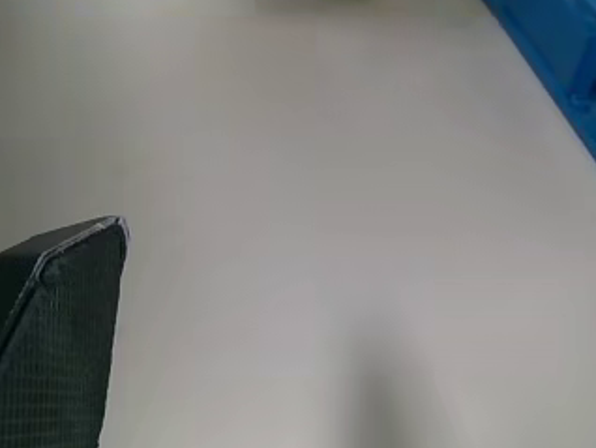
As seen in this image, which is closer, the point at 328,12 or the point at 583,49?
the point at 583,49

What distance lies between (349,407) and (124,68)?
162 mm

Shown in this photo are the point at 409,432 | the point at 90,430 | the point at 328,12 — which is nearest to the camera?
the point at 90,430

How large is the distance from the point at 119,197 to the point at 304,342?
0.080m

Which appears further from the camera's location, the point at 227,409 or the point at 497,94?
the point at 497,94

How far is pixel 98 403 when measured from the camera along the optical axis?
90 millimetres

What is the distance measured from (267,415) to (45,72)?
165 millimetres

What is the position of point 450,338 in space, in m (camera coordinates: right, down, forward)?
(0.044, 0.033, 0.212)

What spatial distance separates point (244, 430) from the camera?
187 millimetres

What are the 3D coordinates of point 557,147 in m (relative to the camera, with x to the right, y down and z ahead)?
(0.098, -0.029, 0.278)

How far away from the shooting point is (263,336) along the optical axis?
207mm

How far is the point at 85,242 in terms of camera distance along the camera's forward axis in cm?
8.7

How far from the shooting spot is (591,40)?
0.854 feet

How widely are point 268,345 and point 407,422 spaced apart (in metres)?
0.043

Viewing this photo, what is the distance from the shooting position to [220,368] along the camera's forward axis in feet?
0.653

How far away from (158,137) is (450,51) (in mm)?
132

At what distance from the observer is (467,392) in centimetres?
20.0

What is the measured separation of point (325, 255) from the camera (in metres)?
0.229

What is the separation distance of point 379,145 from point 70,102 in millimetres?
113

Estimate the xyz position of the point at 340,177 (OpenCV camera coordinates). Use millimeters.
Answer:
(14, -16, 254)

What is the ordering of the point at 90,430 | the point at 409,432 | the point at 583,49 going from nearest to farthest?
1. the point at 90,430
2. the point at 409,432
3. the point at 583,49

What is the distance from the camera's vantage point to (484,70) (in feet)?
1.003

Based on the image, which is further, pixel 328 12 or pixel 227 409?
pixel 328 12
